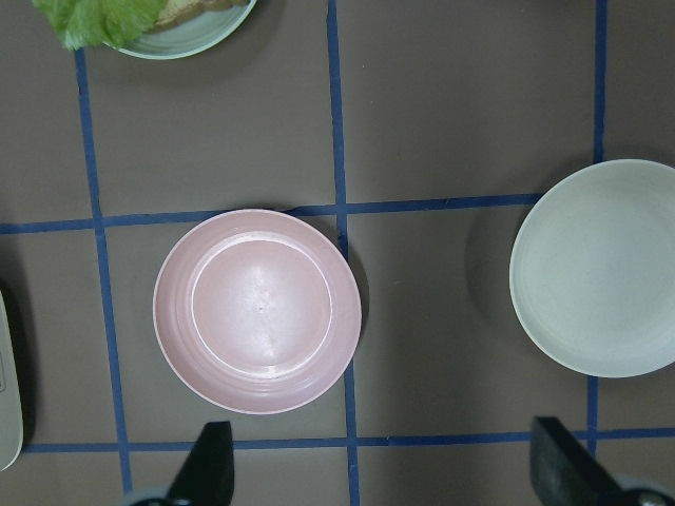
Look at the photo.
Hey, is the hand aimed at the pink plate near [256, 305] to within about 5 centimeters?
(A) No
(B) Yes
(A)
Project the fingertip-to-pink plate vector onto the approach axis: how long is it?
(A) 19.2 centimeters
(B) 33.0 centimeters
(C) 56.7 centimeters
(B)
